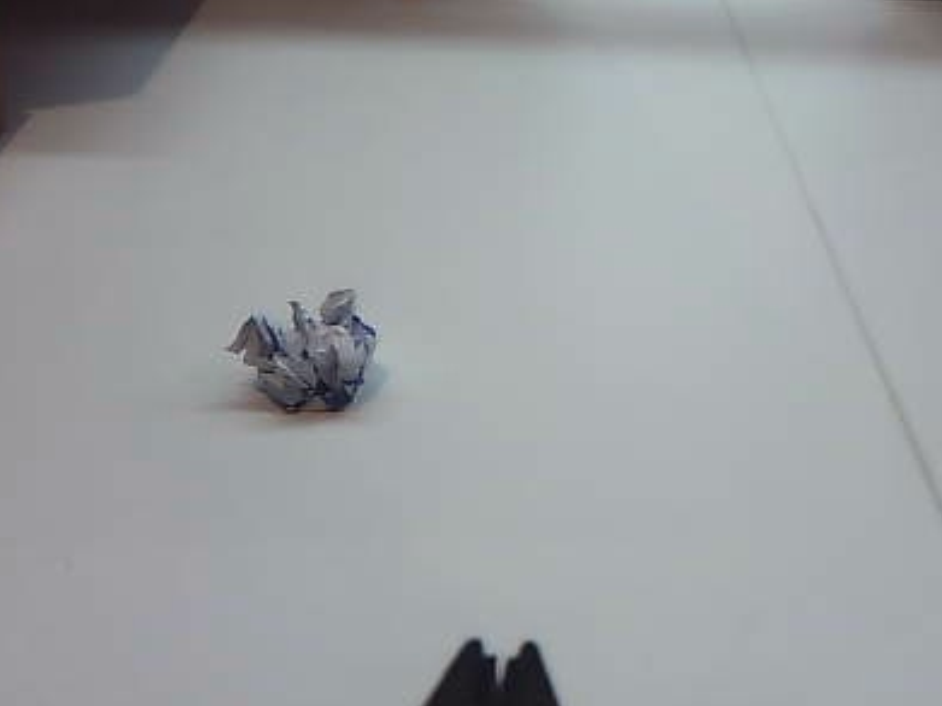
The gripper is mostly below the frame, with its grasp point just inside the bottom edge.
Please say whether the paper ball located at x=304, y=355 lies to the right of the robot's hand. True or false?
False.
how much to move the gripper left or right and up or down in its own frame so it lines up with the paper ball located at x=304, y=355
Left 8.9 centimeters, down 11.8 centimeters.
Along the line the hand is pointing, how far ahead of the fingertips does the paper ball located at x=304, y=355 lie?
About 20.8 centimeters.
